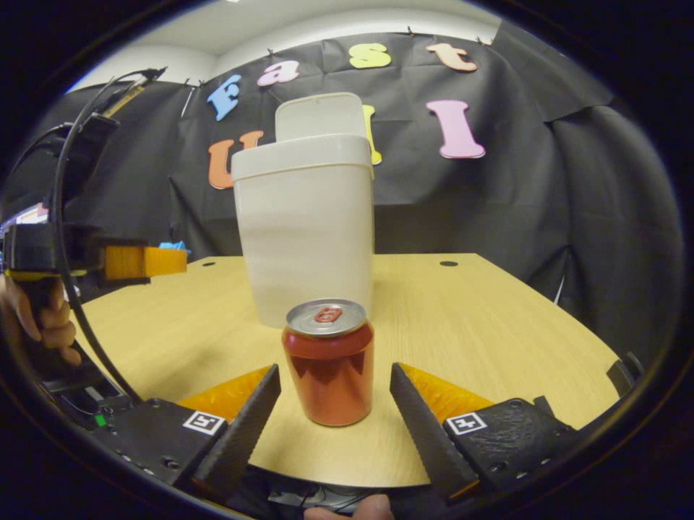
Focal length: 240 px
Q1. Who's farther from the camera here, the pop can at pixel x=329, y=365 or the spot at pixel x=452, y=206?
A1. spot at pixel x=452, y=206

Q2. Please estimate how far the pop can at pixel x=329, y=365 lies from the spot at pixel x=434, y=341. Measure in centimeters. Number only.
A2. 19.9

Q3. Can you see whether the spot at pixel x=382, y=270 or the spot at pixel x=251, y=282 is farther from the camera?
A3. spot at pixel x=382, y=270

Q4. checking depth order, the spot at pixel x=337, y=238 or the spot at pixel x=488, y=404 nearer the camera?
A4. spot at pixel x=488, y=404

Q5. Measure how far the spot at pixel x=251, y=282 and the spot at pixel x=521, y=360 are from each other. Measure in centimeters. Number only.
A5. 39.7

Q6. Who's farther from the camera here, the spot at pixel x=434, y=341 or the spot at pixel x=521, y=360?
A6. spot at pixel x=434, y=341

Q7. Distance from camera to the bin at pixel x=306, y=231: does it exceed 20 cm?
A7. yes

Q8. How far is the bin at pixel x=306, y=231 to the spot at pixel x=488, y=404? Measure in centimeters. Number only.
A8. 27.6

